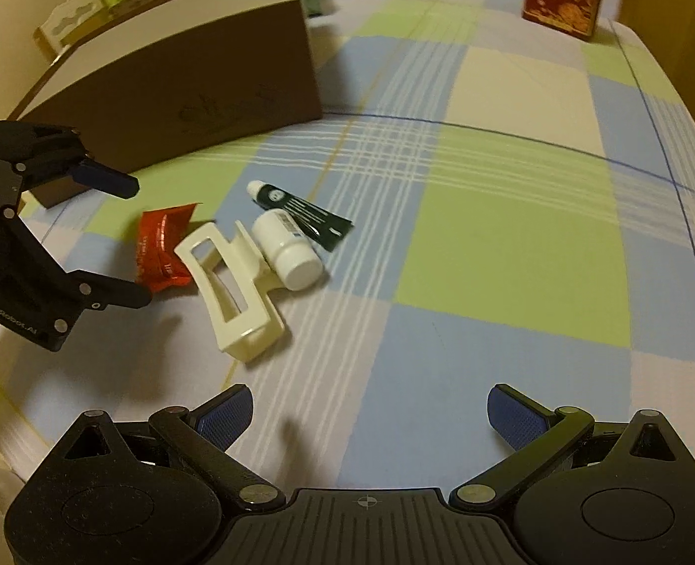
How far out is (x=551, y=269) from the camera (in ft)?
0.68

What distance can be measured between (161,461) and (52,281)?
122 mm

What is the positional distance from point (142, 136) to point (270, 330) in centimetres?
24.0

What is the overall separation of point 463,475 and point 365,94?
1.061ft

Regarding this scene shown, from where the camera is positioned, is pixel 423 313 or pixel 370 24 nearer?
pixel 423 313

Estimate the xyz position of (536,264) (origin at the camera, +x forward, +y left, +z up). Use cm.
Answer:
(21.1, -11.7, 1.2)

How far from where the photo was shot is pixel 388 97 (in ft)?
1.04

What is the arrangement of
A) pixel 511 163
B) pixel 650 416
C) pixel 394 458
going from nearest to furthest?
pixel 650 416
pixel 394 458
pixel 511 163

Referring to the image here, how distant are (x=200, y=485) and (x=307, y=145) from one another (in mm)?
282

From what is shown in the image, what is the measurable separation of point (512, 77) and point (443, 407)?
34.1 centimetres

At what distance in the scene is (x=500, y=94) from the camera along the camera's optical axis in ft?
1.00

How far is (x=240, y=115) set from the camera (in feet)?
0.96

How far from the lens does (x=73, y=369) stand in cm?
21.6

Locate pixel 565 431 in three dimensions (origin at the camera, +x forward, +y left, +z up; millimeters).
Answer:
(73, -52, -35)

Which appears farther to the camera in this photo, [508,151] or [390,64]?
[390,64]

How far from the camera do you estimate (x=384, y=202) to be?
0.25m

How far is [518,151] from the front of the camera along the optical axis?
0.26 m

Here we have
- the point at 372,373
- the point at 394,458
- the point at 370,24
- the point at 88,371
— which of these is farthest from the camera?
the point at 370,24

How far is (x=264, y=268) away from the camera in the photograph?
0.667 ft

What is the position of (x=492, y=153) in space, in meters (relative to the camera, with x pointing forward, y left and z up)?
(0.265, -0.112, 0.103)

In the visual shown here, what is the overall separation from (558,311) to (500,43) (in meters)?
0.36

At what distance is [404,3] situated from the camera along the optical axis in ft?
1.50
